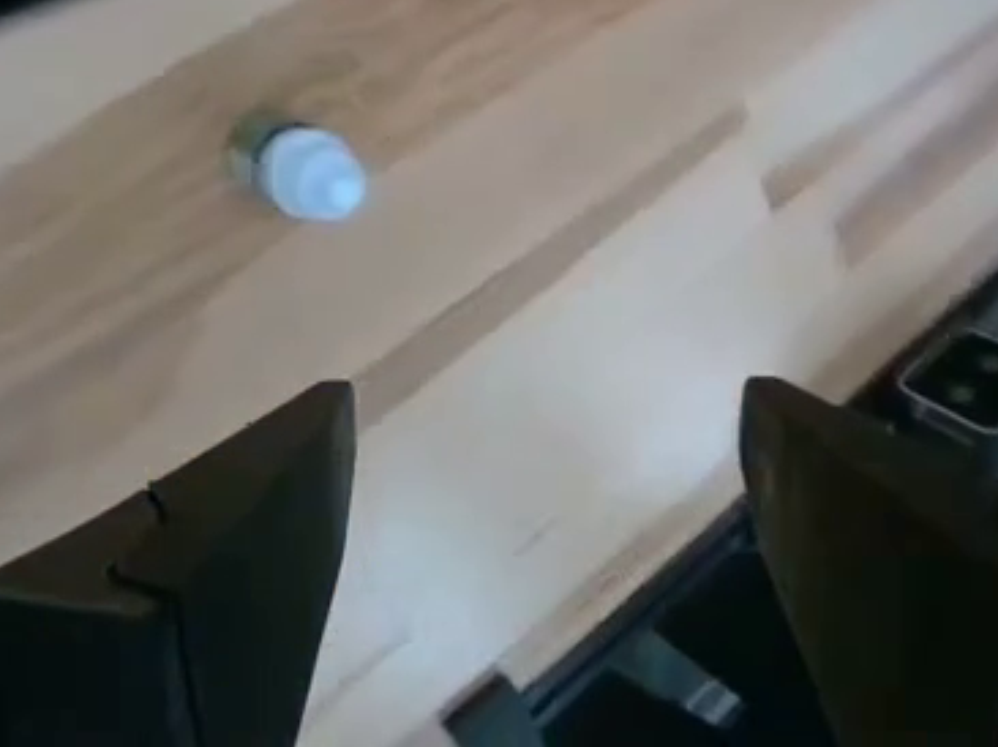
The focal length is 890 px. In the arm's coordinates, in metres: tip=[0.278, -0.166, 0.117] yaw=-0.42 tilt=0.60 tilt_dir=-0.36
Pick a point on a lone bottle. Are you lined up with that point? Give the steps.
Lone bottle: at (301, 173)
Spot straight below the gripper: (223, 220)
Offset right in the picture ≈ 0.004 m
Offset up in the picture ≈ 0.017 m
Picture right, in the arm's axes = (cos(yaw), sin(yaw)) = (cos(-0.42), sin(-0.42)) = (0.913, -0.408)
Picture up, in the arm's axes = (-sin(yaw), cos(yaw)) = (0.408, 0.913)
Move = offset right × picture right + offset up × picture up = 0.004 × (0.913, -0.408) + 0.017 × (0.408, 0.913) = (0.011, 0.014) m
Target = tip + move = (0.278, -0.166) + (0.011, 0.014) = (0.289, -0.152) m
Length of the move = √(0.011² + 0.014²) = 0.018 m
Lined up (within 0.02 m)? 0.018 < 0.02, so yes
